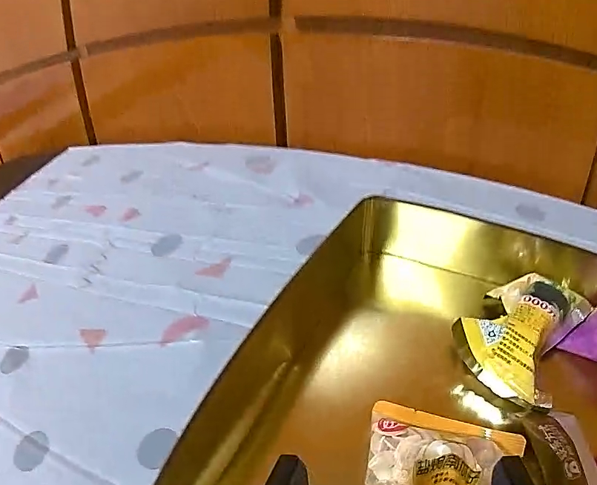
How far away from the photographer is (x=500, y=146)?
0.468m

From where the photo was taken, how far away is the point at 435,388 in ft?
0.827

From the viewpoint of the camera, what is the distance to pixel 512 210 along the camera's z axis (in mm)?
417

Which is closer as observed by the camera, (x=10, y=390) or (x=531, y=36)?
(x=10, y=390)

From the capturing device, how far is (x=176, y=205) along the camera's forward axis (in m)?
0.477

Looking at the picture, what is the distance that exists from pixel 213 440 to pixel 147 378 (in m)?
0.099

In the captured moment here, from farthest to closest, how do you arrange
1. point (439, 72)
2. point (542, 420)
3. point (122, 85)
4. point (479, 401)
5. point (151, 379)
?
point (122, 85) → point (439, 72) → point (151, 379) → point (479, 401) → point (542, 420)

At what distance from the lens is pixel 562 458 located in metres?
0.182

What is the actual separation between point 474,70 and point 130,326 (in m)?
0.409

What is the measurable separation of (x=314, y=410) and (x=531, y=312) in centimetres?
14.4

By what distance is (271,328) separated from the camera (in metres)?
0.246

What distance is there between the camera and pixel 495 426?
225 millimetres

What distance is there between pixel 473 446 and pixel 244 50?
0.521m

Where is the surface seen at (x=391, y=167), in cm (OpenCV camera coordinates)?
(10.0, -8.5, 49.9)

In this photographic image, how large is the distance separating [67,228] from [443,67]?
0.446 meters

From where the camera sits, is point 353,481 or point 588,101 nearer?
point 353,481

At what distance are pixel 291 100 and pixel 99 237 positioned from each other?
0.276 m

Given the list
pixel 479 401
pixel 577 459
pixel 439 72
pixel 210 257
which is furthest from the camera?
pixel 439 72

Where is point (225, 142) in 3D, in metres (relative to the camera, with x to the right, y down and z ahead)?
(-0.106, -0.142, 0.634)

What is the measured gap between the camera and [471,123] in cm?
47.2

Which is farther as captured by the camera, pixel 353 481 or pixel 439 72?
pixel 439 72

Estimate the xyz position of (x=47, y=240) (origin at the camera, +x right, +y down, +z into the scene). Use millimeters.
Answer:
(-289, -17, 469)

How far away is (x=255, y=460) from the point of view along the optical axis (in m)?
0.223
